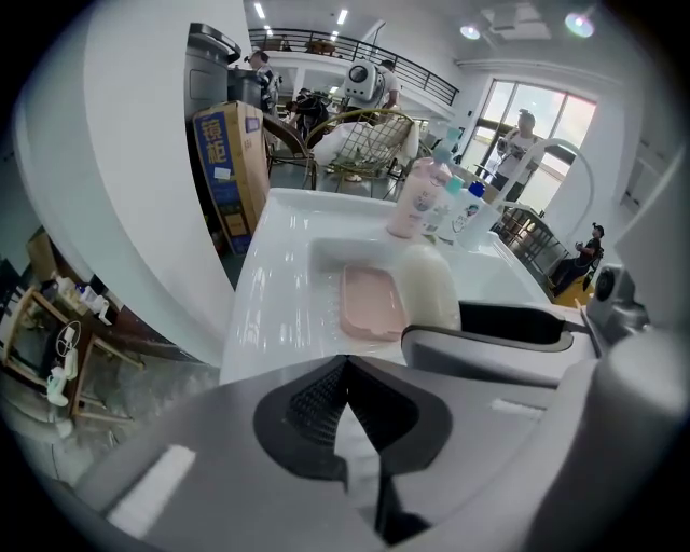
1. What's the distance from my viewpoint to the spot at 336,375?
The camera is 8.9 cm from the spot at 336,375.
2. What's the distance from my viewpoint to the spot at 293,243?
The camera is 20.9 cm from the spot at 293,243.
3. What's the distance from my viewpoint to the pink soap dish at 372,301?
The camera is 21.4 cm from the pink soap dish at 372,301.
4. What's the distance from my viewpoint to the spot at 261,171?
The camera is 79.5 cm from the spot at 261,171.
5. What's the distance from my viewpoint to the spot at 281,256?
The camera is 18.4 cm from the spot at 281,256.
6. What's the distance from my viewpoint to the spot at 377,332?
The camera is 17.7 cm from the spot at 377,332.
